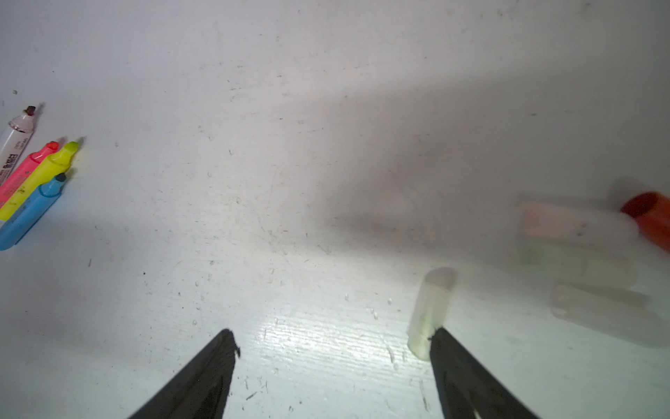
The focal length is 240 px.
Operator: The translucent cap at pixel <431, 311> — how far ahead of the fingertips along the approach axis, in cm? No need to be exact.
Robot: roughly 3 cm
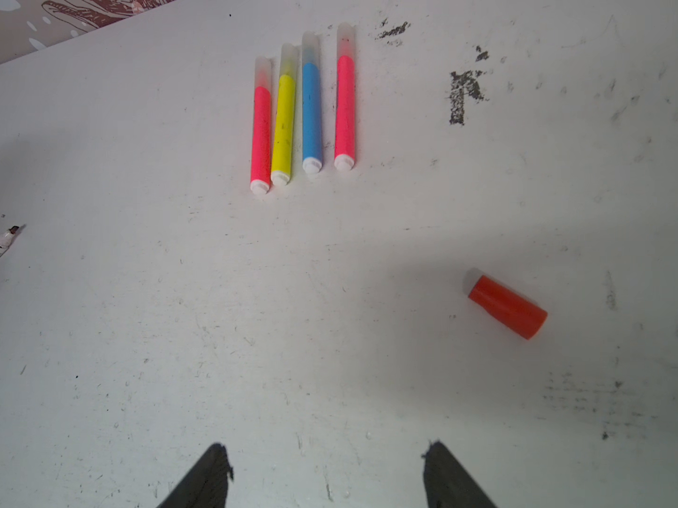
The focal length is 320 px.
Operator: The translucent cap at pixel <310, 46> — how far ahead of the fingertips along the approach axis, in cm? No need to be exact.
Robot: roughly 29 cm
